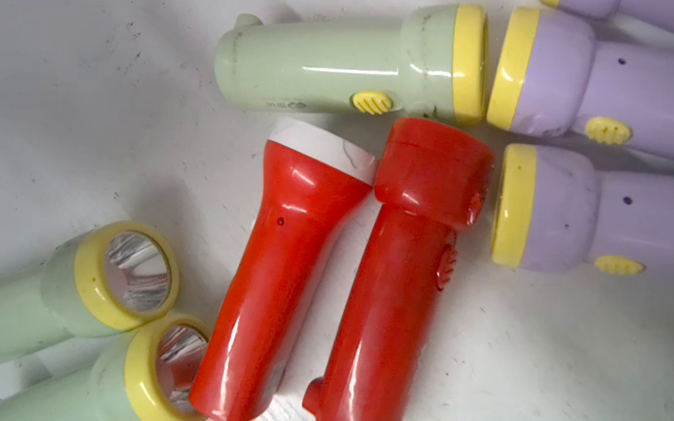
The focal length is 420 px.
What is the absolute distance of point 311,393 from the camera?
171mm

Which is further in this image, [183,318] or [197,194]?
[197,194]

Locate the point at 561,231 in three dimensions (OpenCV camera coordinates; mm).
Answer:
(78, 7, 133)

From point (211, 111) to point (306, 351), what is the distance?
0.415ft

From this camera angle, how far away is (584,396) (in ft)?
0.520

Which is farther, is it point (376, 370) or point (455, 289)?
point (455, 289)

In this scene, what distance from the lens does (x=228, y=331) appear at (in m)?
0.177

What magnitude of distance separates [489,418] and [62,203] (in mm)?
246

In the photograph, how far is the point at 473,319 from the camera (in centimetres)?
17.9

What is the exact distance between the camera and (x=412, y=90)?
166mm

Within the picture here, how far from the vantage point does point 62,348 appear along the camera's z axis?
0.248 m

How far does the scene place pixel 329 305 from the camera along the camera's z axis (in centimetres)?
20.2

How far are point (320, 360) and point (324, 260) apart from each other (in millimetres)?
49

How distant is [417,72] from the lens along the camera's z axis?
161 millimetres

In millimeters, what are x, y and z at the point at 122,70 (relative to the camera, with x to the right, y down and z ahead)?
(-116, -72, 263)

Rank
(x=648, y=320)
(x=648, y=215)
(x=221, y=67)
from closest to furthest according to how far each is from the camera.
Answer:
(x=648, y=215) → (x=648, y=320) → (x=221, y=67)

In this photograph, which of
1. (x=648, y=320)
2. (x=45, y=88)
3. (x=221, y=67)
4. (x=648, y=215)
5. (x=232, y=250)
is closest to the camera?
(x=648, y=215)

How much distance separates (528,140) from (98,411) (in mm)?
206

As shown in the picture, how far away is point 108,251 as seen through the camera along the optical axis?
19.8cm

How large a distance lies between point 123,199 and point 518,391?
0.219 m

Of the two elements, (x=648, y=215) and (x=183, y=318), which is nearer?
(x=648, y=215)

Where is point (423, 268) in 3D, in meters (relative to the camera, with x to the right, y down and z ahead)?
(0.034, 0.021, 0.157)
